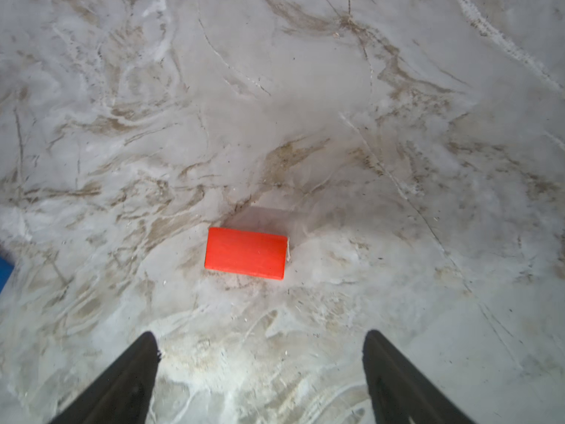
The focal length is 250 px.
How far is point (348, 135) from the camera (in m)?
0.214
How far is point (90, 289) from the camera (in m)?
0.224
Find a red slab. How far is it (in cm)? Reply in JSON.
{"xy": [244, 253], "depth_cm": 18.3}
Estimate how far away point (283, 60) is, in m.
0.226
